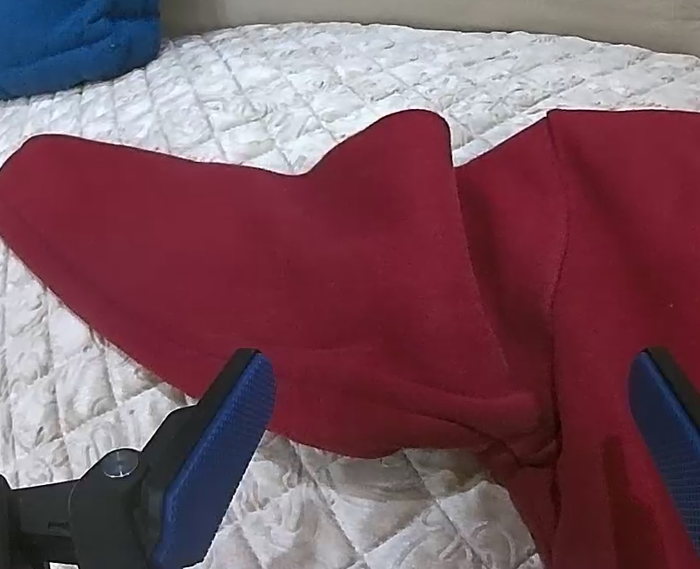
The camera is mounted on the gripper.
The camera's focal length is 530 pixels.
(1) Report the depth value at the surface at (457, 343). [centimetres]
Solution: 15.8 centimeters
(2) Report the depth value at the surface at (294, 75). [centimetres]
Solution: 35.1 centimeters
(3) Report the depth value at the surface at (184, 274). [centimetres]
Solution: 23.5 centimeters
